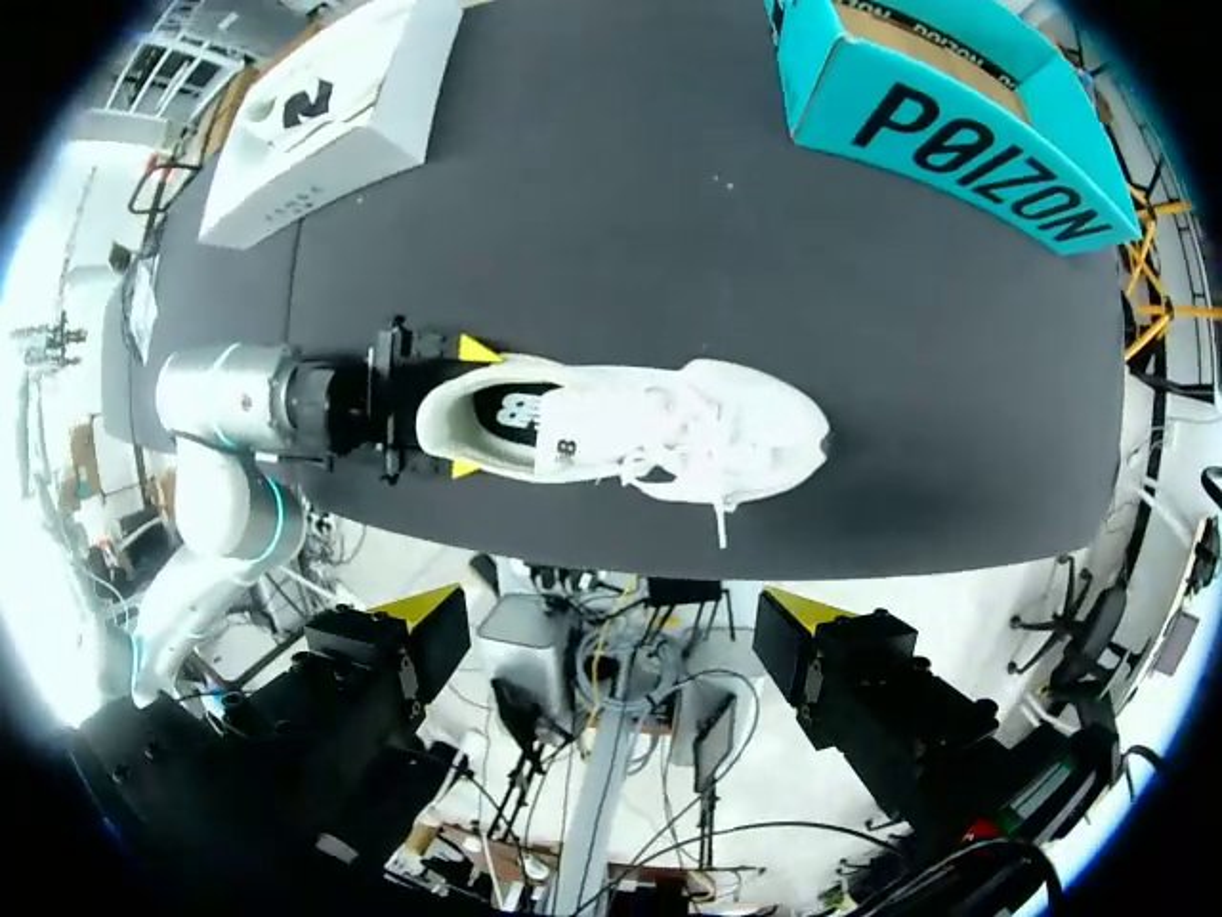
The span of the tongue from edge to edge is 0.043 metres.
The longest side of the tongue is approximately 0.070 metres.
